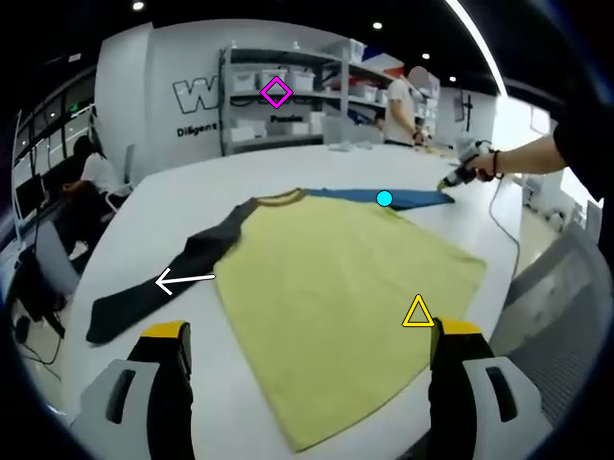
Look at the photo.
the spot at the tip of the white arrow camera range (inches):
8
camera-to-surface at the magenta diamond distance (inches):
71
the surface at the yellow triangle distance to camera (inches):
8
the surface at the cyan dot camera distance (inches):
19
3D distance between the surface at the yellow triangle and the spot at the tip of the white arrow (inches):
13
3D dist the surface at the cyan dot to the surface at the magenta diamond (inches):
79
